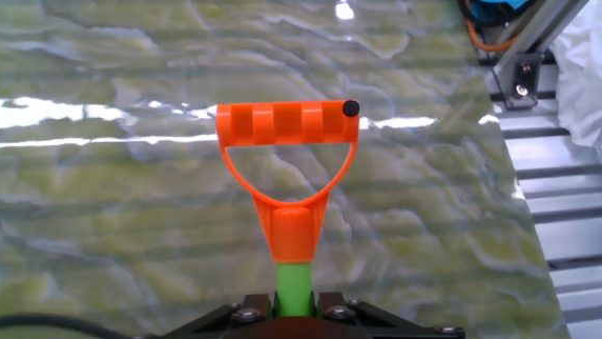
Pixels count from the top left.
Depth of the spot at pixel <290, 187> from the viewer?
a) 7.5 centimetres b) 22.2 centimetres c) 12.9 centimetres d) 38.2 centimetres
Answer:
d
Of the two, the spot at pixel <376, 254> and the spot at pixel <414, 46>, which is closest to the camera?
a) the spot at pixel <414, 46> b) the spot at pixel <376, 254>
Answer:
b
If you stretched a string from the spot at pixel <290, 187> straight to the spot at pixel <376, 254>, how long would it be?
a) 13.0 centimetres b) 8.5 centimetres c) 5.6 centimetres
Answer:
b
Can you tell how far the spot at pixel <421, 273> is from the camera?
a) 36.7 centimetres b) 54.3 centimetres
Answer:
a
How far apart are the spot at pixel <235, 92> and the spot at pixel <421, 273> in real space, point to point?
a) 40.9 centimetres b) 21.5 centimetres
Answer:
b
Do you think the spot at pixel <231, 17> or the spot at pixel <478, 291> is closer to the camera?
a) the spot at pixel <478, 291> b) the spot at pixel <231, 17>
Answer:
a
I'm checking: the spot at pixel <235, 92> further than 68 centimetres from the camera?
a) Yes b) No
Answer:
b
